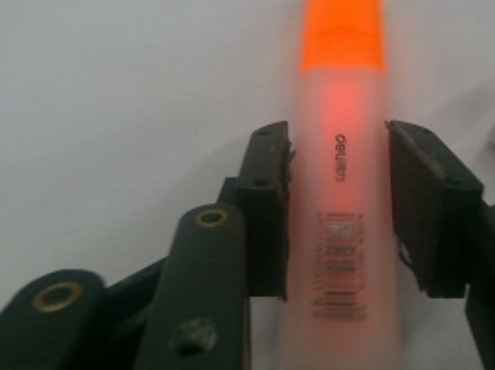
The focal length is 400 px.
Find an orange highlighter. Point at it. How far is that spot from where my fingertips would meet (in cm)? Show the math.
Where the fingertips would meet: pixel (332, 176), depth ≈ 11.4 cm
Orange highlighter: pixel (340, 314), depth ≈ 7.3 cm
Ahead = object depth − fingertip depth = 7.3 − 11.4 = -4.1 cm
Right of the fingertips ≈ -0.2 cm
Down from the fingertips ≈ 2.3 cm
Total distance = √(ahead² + right² + down²) = √((-4.1)² + (-0.2)² + 2.3²) = 4.7 cm
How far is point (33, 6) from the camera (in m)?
0.147
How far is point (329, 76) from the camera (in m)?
0.095
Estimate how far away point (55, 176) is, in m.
0.114
